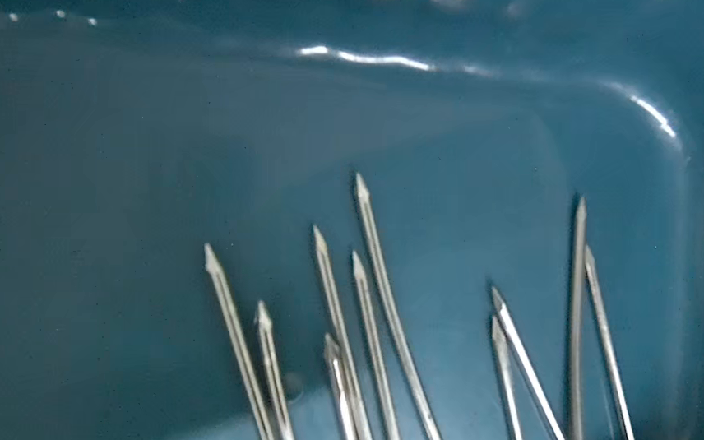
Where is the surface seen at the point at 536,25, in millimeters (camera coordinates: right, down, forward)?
(37, -36, 106)

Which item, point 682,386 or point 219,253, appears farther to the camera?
point 682,386

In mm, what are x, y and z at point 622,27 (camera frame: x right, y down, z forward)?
(54, -35, 104)

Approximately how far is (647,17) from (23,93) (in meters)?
0.110

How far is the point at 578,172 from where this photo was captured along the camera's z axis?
0.128 meters

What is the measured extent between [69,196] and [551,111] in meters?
0.099

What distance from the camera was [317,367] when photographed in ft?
0.382

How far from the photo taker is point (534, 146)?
12.4 centimetres

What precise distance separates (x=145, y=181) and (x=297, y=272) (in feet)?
0.104

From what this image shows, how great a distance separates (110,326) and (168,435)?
2.2 centimetres

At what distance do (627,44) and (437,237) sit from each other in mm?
56

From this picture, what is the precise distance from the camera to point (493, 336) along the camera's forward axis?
125 millimetres

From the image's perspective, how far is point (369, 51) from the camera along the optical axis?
0.112 meters

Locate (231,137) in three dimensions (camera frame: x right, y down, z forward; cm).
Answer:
(-2.2, -1.4, 10.9)

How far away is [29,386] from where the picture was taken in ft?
0.341

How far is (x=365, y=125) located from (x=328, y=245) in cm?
2.4

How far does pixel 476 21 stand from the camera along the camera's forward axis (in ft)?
0.346

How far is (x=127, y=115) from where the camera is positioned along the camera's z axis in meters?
0.104

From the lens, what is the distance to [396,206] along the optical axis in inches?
4.65

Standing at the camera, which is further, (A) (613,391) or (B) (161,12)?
(A) (613,391)
